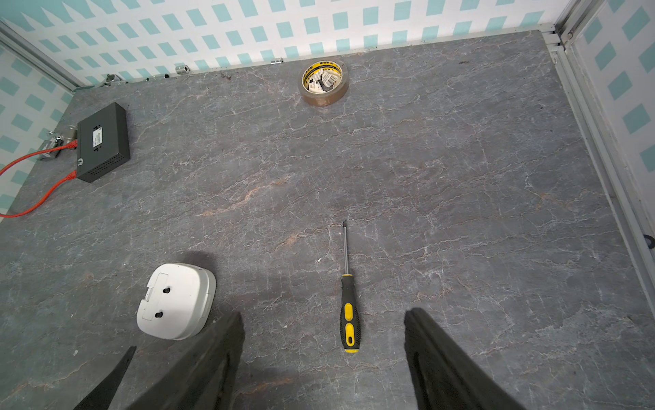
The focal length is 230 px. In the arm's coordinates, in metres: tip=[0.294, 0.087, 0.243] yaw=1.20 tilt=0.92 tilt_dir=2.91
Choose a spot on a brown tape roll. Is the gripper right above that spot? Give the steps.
Brown tape roll: pixel (326, 98)
Where the gripper would land: (354, 319)
Gap right in the picture ≈ -0.038 m
Gap up in the picture ≈ 0.360 m
Picture right, in the arm's axes = (cos(yaw), sin(yaw)) = (cos(1.20), sin(1.20)) = (0.362, 0.932)
Picture up, in the arm's axes = (-sin(yaw), cos(yaw)) = (-0.932, 0.362)
Move = gap right × picture right + gap up × picture up = -0.038 × (0.362, 0.932) + 0.360 × (-0.932, 0.362) = (-0.349, 0.095) m
Goal = tip + move = (0.294, 0.087) + (-0.349, 0.095) = (-0.055, 0.182) m
Length of the move = √((-0.349)² + 0.095²) = 0.362 m
Lined up (within 0.02 m)? 0.362 ≥ 0.02, so no
